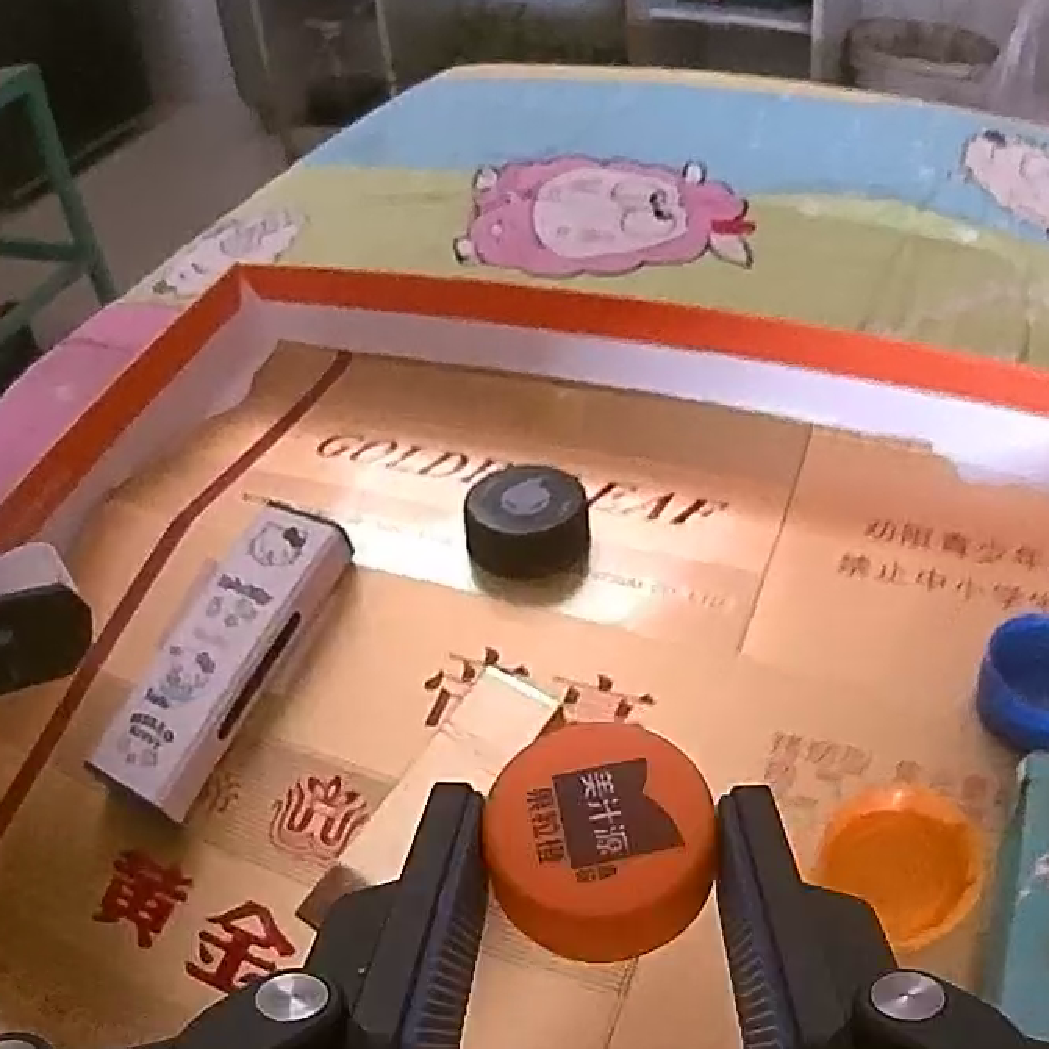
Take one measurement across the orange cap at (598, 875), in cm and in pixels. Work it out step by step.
True size ~ 3.0 cm
Opposite edges: (598, 724), (598, 962)
Size in pixels = 962 - 724 = 238 px
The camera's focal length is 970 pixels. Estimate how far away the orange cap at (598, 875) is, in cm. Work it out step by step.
Depth = focal length * true size / size in pixels = 970 * 3.0 / 238 = 12.2 cm
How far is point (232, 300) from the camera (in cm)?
28.6
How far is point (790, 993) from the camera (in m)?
0.077
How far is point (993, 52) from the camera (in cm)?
150.0
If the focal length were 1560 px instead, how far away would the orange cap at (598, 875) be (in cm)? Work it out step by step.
Depth = focal length * true size / size in pixels = 1560 * 3.0 / 238 = 19.7 cm
